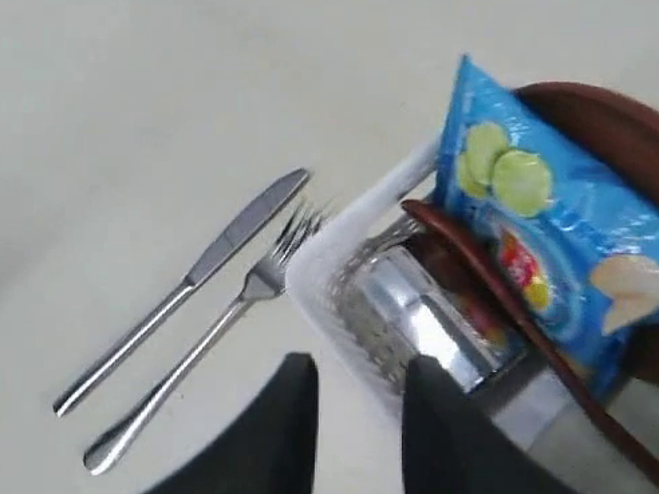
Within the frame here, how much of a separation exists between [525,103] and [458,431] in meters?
0.209

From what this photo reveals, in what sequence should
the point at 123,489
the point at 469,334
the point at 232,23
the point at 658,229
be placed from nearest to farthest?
the point at 658,229, the point at 469,334, the point at 123,489, the point at 232,23

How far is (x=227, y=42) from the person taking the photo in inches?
18.22

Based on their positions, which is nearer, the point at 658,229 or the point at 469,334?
the point at 658,229

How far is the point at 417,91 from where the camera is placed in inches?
16.22

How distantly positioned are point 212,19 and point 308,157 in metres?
0.138

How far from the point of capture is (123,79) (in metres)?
0.476

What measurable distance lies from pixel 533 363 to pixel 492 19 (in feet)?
0.722

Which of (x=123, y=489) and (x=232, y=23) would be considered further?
(x=232, y=23)

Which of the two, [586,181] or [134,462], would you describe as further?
[134,462]

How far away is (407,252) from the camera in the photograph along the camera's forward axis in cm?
31.4

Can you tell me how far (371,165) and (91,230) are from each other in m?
0.191

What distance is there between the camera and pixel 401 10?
0.433 metres

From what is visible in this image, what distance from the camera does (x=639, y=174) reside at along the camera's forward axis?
246 mm

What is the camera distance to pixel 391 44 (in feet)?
1.402

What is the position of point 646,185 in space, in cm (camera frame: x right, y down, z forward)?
(11.8, -2.3, 24.6)

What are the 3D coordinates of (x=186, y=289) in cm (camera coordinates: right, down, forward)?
(-8.8, 2.6, 41.0)

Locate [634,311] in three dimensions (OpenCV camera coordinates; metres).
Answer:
(0.112, 0.024, 0.243)

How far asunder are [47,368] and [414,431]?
0.369 meters

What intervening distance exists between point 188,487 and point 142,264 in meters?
0.367

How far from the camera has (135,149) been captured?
17.89 inches

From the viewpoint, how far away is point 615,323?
0.821 feet

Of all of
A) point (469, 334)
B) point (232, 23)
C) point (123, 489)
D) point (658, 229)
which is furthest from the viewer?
point (232, 23)
